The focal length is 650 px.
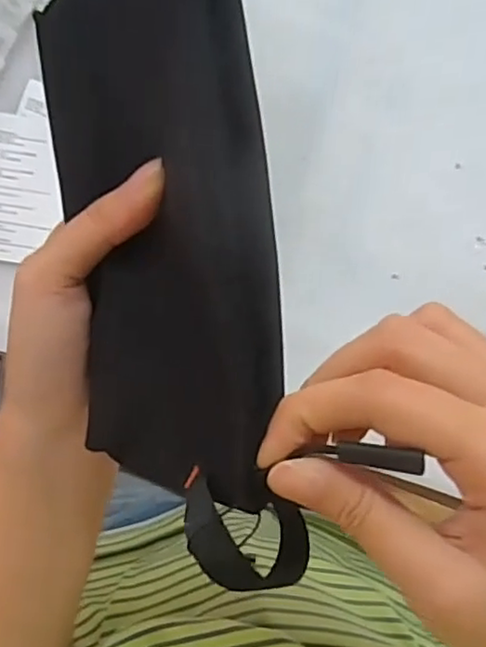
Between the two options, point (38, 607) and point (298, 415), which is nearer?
point (298, 415)

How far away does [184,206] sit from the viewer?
0.216m

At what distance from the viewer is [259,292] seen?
20.1 cm

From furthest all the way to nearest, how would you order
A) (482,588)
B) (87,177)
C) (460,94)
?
1. (460,94)
2. (87,177)
3. (482,588)

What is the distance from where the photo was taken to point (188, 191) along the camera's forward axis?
0.707 ft

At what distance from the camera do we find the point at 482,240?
41.6 cm

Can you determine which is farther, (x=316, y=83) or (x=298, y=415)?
(x=316, y=83)

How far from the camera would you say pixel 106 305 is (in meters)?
0.237

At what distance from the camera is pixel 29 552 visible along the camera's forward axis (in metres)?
0.262

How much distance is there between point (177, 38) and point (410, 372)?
124 mm

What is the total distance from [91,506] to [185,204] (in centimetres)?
13.4

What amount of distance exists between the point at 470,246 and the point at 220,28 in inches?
10.10

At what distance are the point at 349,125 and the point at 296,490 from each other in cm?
30.7

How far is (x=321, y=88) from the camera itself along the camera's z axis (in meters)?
0.438

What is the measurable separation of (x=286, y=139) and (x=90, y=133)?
21.3 centimetres

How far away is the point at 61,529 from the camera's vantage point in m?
0.263

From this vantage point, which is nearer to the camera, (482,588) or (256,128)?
(482,588)

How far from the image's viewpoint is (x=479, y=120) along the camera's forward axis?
428 mm

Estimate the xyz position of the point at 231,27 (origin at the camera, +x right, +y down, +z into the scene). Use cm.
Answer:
(-0.4, -8.3, 20.5)

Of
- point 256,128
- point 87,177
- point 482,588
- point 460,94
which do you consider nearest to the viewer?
point 482,588

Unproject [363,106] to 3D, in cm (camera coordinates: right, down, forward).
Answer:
(7.4, -13.0, 43.7)

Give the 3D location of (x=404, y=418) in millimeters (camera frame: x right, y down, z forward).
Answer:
(42, 26, 171)

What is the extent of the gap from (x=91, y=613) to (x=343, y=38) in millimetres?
380
